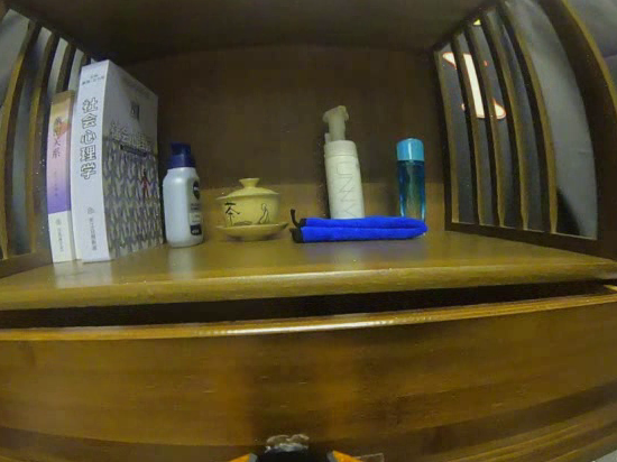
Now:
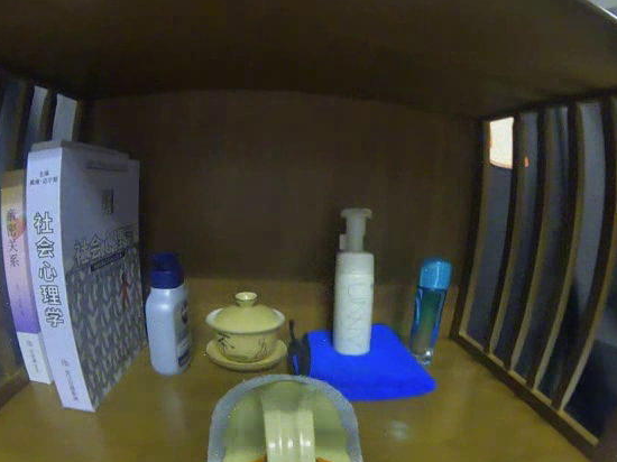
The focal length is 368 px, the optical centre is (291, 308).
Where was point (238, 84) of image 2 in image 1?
[231, 42]
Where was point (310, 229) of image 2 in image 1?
[302, 145]
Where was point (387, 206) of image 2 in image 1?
[365, 119]
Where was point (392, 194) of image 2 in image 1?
[367, 110]
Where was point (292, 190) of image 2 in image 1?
[282, 112]
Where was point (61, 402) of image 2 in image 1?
[78, 261]
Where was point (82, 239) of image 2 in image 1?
[117, 123]
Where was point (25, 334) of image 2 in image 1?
[56, 214]
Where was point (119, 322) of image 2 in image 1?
[139, 204]
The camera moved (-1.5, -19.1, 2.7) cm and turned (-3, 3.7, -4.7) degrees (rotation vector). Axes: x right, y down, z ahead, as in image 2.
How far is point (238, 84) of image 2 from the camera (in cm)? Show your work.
In image 1: (231, 42)
Lens distortion: too large to triangulate
Depth ~ 35.1 cm
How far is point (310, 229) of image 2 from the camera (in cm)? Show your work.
In image 1: (302, 145)
Lens distortion: too large to triangulate
Depth ~ 44.2 cm
